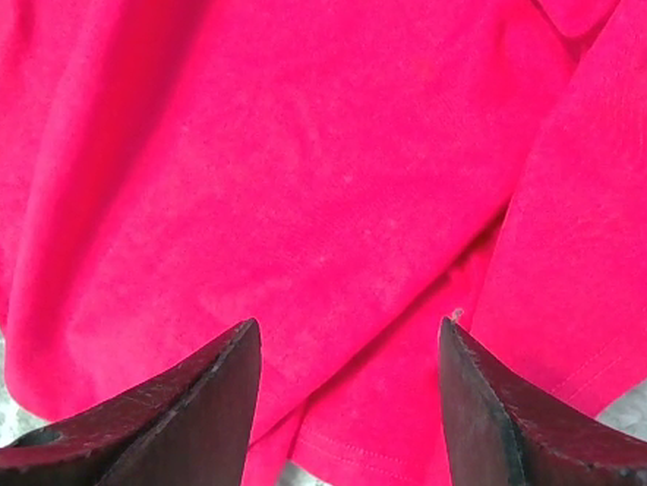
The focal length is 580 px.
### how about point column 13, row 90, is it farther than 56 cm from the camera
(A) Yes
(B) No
B

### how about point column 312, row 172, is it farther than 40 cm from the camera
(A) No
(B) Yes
A

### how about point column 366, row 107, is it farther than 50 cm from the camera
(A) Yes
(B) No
B

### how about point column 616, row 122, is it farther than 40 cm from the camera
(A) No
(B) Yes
A

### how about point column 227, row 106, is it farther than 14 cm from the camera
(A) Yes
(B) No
A

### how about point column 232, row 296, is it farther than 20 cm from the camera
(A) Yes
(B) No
A

